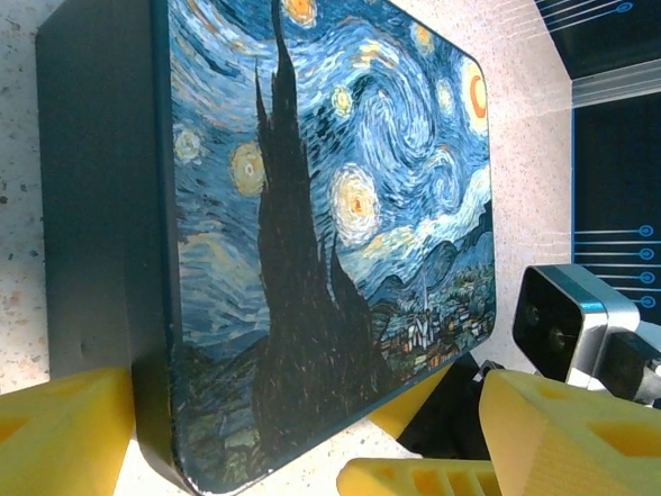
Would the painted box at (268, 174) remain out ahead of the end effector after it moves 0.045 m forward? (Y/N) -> N.
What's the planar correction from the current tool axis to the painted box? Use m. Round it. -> Left by 0.01 m; up by 0.04 m.
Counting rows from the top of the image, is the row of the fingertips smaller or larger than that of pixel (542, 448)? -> Smaller.
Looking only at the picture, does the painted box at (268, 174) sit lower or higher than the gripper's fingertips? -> Higher.
